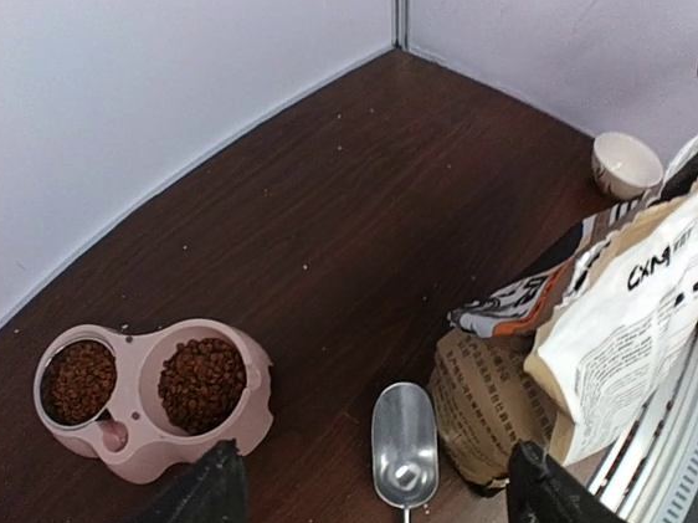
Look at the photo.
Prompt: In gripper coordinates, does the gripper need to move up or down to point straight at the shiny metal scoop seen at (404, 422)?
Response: It's down in the gripper's frame.

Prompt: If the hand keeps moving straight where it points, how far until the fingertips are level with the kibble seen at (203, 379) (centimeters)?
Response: I'd say 23 centimeters.

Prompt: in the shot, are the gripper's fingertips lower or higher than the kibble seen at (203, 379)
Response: The gripper's fingertips are lower in the shot.

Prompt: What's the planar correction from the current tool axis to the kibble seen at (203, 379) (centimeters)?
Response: Move the gripper 18 centimeters to the left and 19 centimeters down.

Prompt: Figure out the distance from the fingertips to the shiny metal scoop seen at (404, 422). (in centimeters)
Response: About 27 centimeters from the shiny metal scoop.

